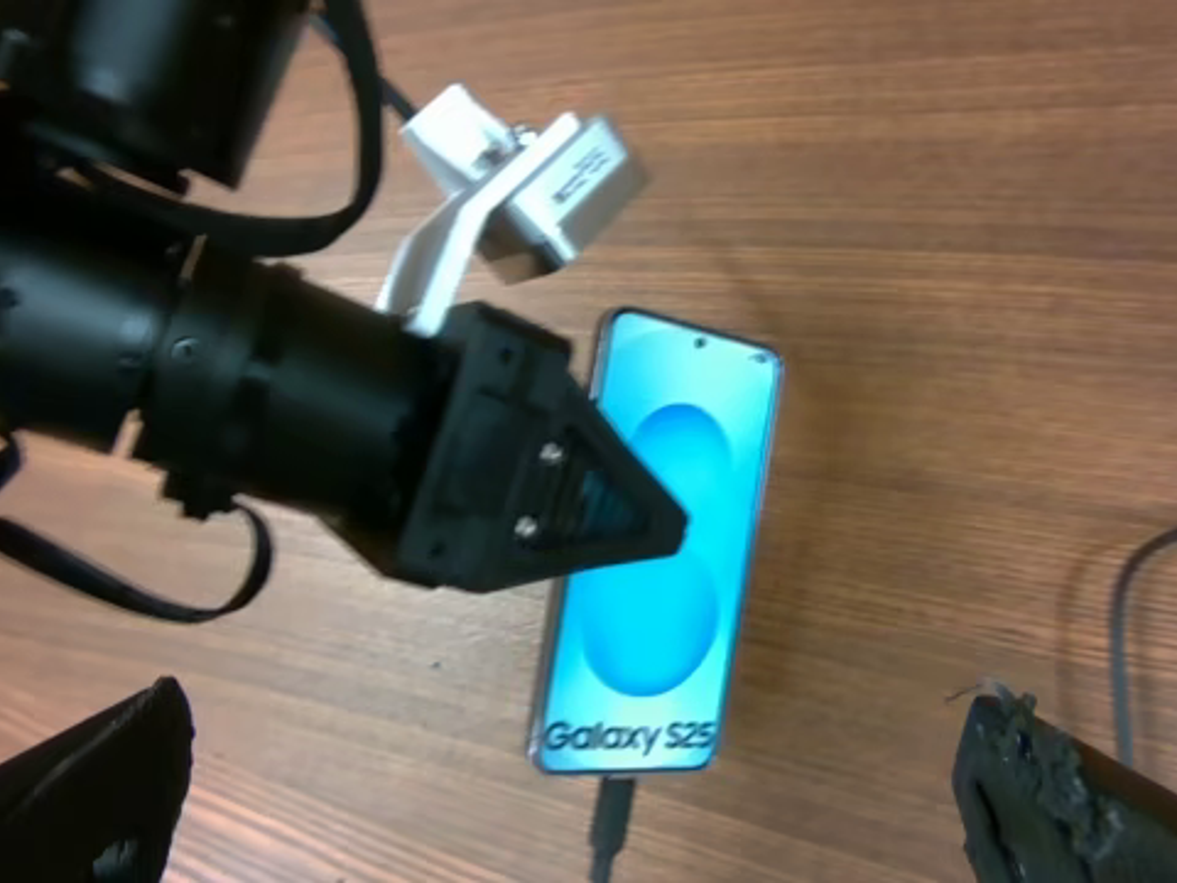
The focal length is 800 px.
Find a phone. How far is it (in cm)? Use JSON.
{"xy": [646, 614], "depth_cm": 25.8}
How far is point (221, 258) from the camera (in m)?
0.175
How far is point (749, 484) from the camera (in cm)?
26.6
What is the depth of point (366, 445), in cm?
18.5
